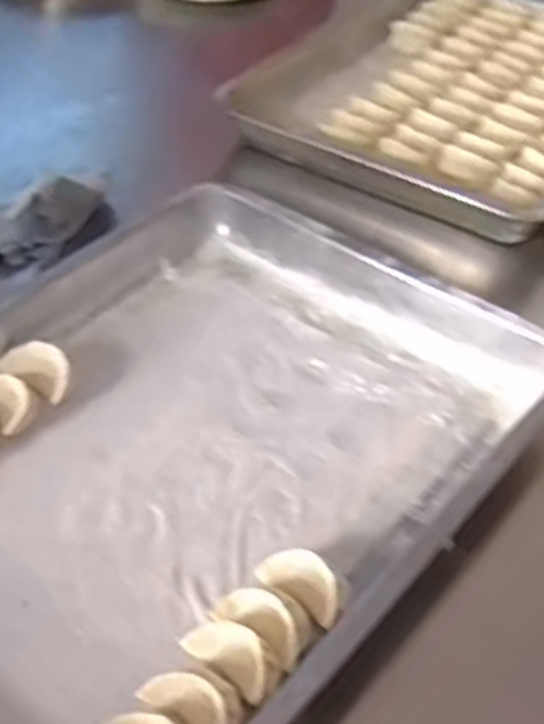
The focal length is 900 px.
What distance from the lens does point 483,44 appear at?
3.487ft

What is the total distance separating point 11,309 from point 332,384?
0.24 m

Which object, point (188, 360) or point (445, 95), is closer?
point (188, 360)

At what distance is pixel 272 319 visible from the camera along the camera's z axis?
692mm

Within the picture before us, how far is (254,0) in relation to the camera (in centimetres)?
117.9

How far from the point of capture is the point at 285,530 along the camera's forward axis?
55.1 centimetres

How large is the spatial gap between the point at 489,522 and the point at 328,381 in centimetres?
14.5

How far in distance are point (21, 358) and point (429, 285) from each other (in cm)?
29.9

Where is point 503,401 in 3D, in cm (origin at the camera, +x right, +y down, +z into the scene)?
(16.0, 2.8, 63.7)

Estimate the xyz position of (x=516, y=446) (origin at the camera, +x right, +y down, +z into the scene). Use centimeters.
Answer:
(14.6, 5.1, 54.9)

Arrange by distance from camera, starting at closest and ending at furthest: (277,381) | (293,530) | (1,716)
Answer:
(1,716), (293,530), (277,381)

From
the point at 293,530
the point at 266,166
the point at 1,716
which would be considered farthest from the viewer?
the point at 266,166

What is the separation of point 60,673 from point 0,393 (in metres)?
0.20

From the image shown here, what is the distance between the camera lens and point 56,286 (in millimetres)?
679

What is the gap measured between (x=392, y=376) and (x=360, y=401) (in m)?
0.04

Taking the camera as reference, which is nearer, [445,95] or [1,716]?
[1,716]

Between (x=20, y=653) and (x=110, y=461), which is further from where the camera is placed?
(x=110, y=461)

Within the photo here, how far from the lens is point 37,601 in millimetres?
505

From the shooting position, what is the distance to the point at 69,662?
47.9 cm

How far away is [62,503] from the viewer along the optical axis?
0.56 m

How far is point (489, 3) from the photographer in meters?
1.13

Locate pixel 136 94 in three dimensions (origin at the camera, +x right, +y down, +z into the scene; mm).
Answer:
(-190, -373, 1270)

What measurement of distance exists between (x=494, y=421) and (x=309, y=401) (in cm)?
12.7
